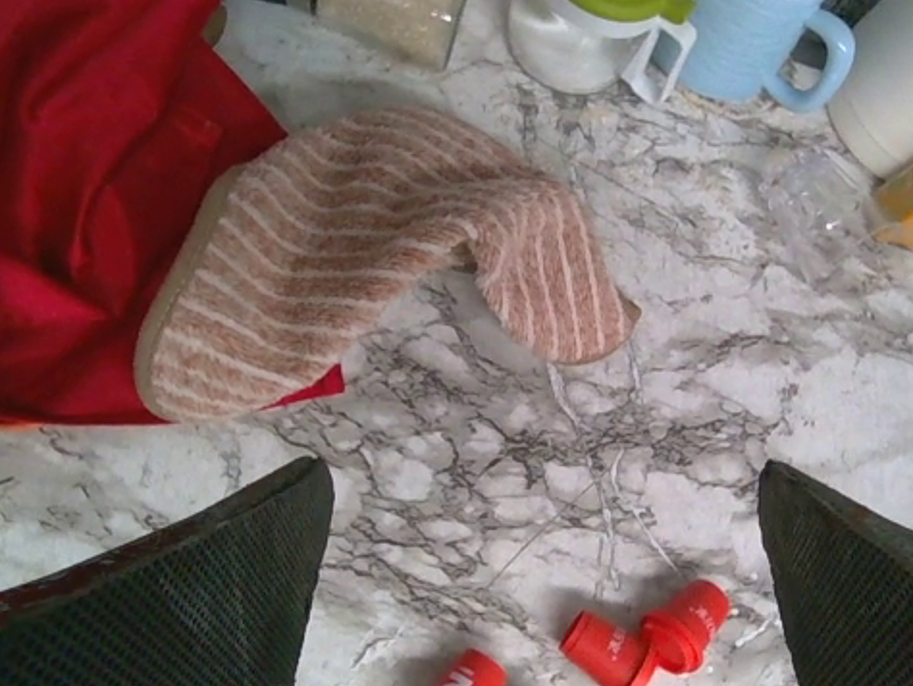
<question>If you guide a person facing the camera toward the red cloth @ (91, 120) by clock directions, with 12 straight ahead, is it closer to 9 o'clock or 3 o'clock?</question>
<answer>3 o'clock</answer>
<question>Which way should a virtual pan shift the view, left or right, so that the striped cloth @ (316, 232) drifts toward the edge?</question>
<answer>right</answer>
